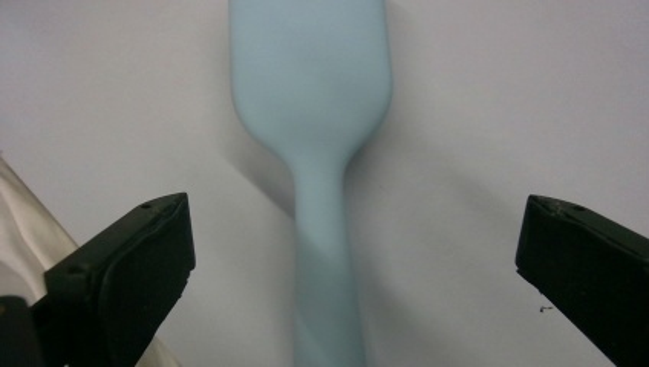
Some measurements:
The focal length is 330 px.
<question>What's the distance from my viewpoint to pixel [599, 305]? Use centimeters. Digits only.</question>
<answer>6.7</answer>
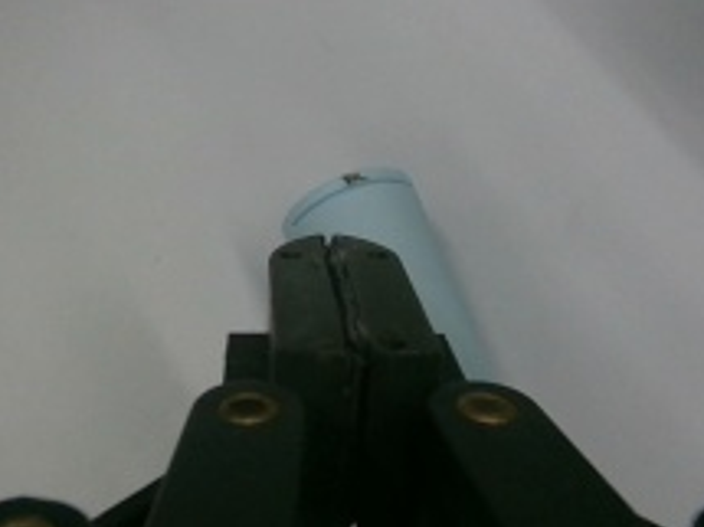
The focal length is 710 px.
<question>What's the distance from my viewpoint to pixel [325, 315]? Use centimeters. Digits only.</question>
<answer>8.1</answer>
